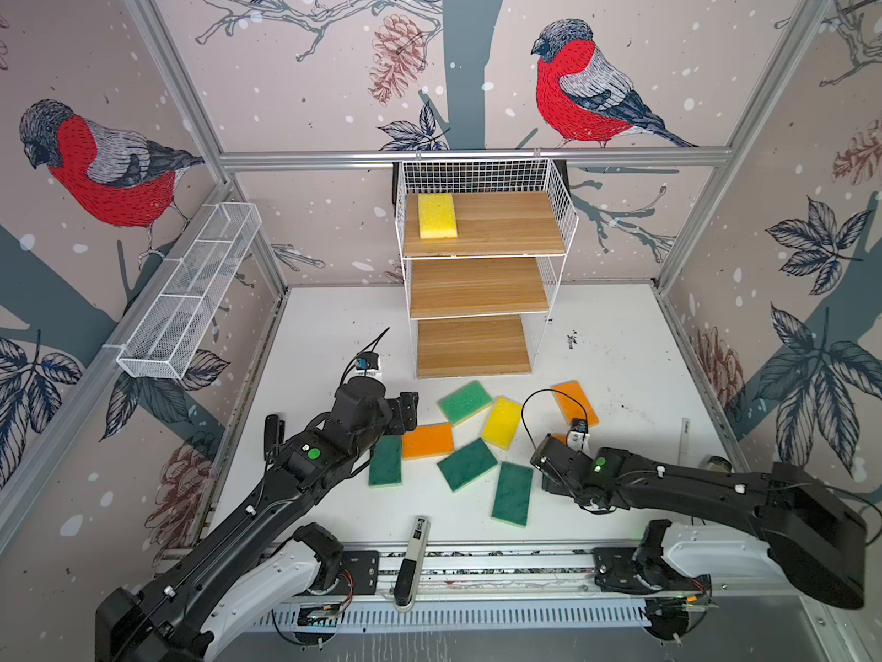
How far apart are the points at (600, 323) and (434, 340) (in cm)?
47.4
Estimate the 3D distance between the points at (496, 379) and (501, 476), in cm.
25.0
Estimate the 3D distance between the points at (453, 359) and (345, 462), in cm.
53.5
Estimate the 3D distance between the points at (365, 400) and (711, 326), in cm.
93.9
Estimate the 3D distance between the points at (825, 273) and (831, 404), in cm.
22.8
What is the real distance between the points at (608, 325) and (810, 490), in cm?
71.2
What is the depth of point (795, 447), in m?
0.786
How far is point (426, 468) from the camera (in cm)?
87.5
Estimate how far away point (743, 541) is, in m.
0.524
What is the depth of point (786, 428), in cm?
80.6
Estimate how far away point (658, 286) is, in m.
1.259
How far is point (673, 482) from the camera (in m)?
0.531
